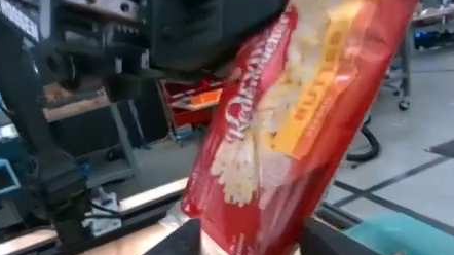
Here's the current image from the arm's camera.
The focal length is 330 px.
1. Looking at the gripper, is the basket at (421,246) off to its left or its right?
right
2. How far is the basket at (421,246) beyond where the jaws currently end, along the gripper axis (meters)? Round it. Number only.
0.18
